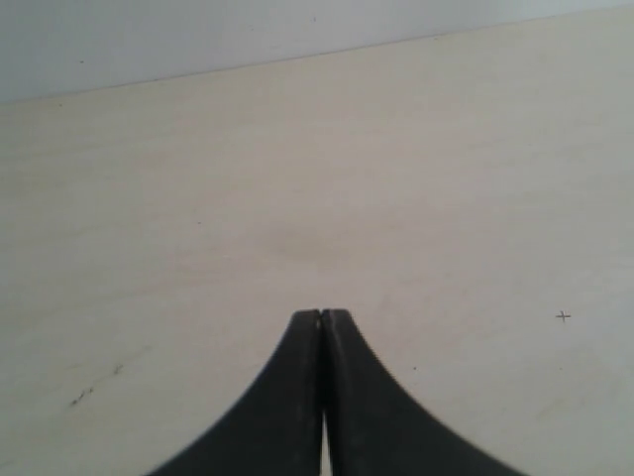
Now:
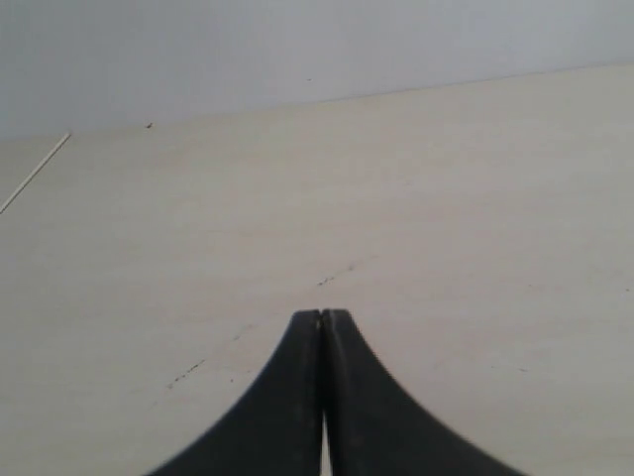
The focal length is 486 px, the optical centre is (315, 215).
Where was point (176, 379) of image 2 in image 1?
out of view
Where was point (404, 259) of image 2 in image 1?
[182, 348]
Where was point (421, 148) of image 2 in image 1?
[218, 167]
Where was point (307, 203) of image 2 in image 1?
[69, 265]
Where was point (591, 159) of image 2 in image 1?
[392, 181]
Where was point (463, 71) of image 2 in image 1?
[271, 52]
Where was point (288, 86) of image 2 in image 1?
[53, 74]
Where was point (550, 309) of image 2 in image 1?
hidden
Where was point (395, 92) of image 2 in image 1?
[195, 78]
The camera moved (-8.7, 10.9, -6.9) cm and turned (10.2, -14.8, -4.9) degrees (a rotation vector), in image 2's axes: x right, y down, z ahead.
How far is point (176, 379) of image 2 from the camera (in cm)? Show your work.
Match in image 1: out of view, so can't triangulate
Estimated depth: about 32.9 cm
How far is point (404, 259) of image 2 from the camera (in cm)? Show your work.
Match in image 1: (182, 348)
Lens distortion: small
Corrected for the turn = (182, 348) rotated by (-10.2, 14.8, 4.9) degrees = (292, 432)
Shift in y = 432 - 259 = 173 px
Pixels from centre = 432 - 215 = 217 px
Depth = (focal length * move down - pixels from centre * move ahead) / shift = (486 * 10.9 - 217 * (-6.9)) / 173 = (5297.4 - (-1497.3)) / 173 = 6794.7 / 173 = 39.3 cm
